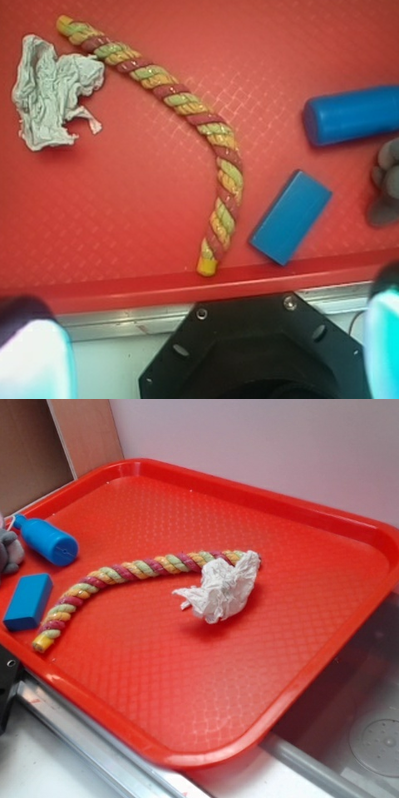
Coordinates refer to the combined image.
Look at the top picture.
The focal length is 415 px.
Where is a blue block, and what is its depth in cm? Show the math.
Position in the image: (288, 217)
Endpoints: (265, 256), (315, 181)
Size in the image = sqrt((315 - 265)^2 + (256 - 181)^2) = 90 px
Physical size ≈ 6.1 cm
Depth = focal length * physical size / size in the image = 415 * 6.1 / 90 = 28.1 cm
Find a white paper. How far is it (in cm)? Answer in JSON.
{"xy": [54, 93], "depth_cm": 27.5}
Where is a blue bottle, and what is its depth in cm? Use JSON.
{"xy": [381, 111], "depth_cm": 27.5}
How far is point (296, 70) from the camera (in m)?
0.30
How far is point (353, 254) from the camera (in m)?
0.29
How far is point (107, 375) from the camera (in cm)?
28.6
